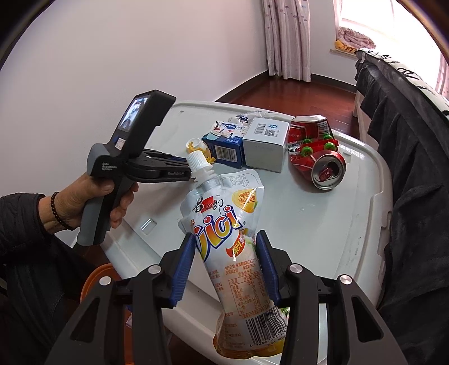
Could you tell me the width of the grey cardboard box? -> 65 mm
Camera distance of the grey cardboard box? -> 236 mm
